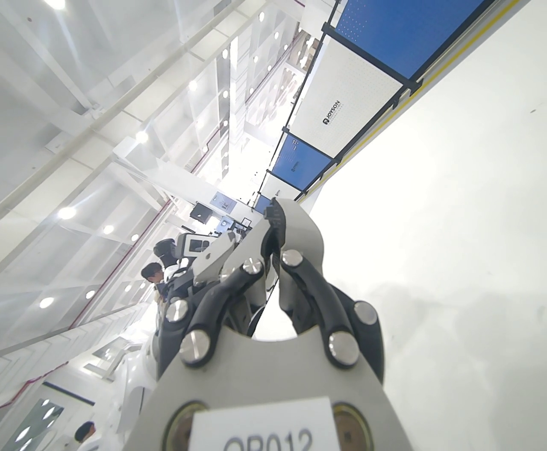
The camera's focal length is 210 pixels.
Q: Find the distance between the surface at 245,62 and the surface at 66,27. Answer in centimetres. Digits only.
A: 370
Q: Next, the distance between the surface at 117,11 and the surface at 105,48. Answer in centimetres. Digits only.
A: 60
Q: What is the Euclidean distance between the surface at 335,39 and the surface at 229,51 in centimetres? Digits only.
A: 414
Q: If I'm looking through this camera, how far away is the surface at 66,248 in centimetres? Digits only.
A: 361
